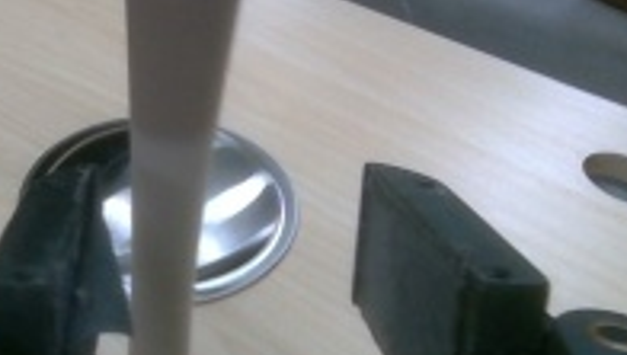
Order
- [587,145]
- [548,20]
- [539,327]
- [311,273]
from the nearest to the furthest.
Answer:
[539,327] → [311,273] → [587,145] → [548,20]

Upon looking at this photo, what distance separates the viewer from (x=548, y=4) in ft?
7.409

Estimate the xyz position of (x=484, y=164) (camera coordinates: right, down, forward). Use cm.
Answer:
(9.7, -0.8, 44.0)

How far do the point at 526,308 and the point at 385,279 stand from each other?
0.079 feet

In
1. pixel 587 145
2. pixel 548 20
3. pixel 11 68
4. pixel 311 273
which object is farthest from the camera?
pixel 548 20

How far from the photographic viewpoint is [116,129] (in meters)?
0.393

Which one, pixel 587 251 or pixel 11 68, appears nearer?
pixel 587 251

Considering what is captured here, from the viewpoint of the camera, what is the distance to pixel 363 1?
6.982 feet

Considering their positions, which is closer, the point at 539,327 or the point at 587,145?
the point at 539,327

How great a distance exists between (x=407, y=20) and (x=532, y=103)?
160.7 cm

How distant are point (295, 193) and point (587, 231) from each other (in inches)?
6.16

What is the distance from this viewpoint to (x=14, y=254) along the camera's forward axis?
2.92 inches

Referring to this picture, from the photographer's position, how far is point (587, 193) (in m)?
0.438

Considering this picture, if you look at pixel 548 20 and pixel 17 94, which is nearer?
pixel 17 94

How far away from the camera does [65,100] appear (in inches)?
16.49

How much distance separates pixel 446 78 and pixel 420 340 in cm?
43.9

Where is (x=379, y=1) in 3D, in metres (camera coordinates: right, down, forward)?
(0.182, -0.524, 2.144)

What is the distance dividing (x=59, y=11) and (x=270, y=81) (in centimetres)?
17.6

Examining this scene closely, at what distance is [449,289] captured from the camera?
81mm

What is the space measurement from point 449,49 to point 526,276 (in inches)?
19.08

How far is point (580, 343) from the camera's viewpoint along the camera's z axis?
0.073 meters

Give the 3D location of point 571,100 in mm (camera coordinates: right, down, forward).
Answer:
(170, -53, 517)

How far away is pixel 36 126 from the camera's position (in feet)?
1.293
